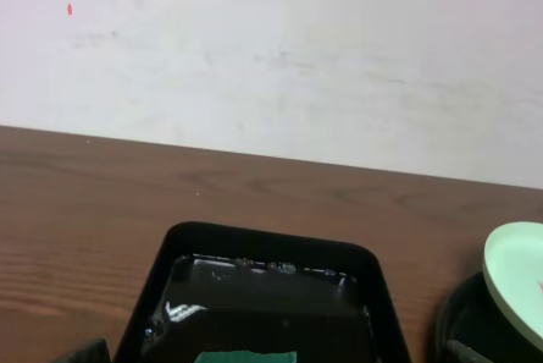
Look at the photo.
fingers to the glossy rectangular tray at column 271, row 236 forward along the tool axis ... 0.233 meters
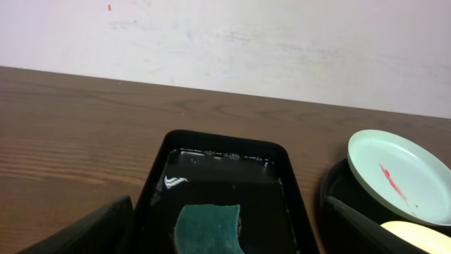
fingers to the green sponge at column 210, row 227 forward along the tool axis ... 0.109 meters
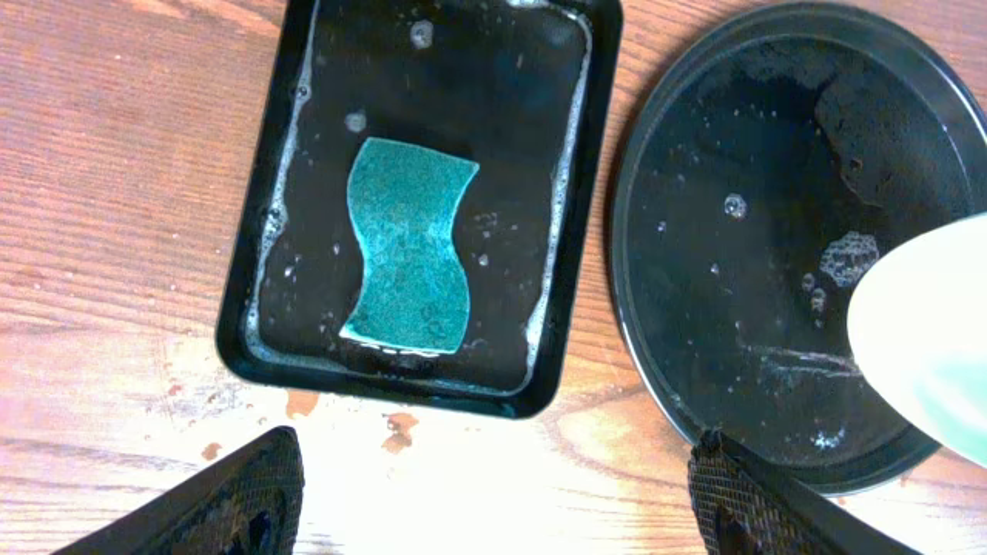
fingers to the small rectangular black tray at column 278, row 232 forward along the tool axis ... 0.199 meters
